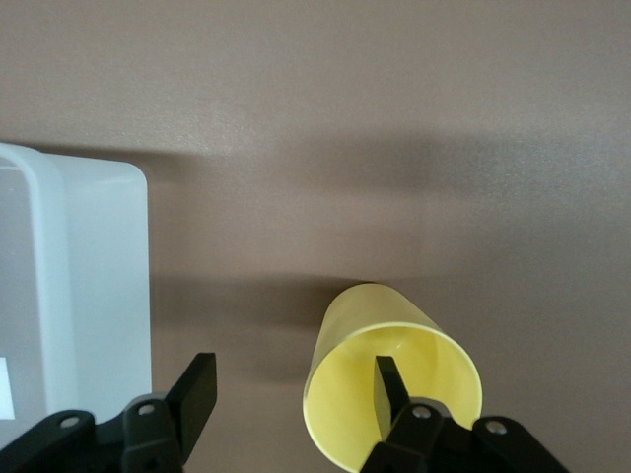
**Question:** What's the z-distance of the surface at (288, 344) from the camera?
(a) 52 cm (b) 24 cm
**Answer:** b

**Question:** In this picture, how far from the camera is the surface at (458, 246)?
(a) 16 cm (b) 11 cm (c) 23 cm
**Answer:** c

**Question:** is the camera less than 30 cm away from the surface at (220, 359)
(a) Yes (b) No
**Answer:** a

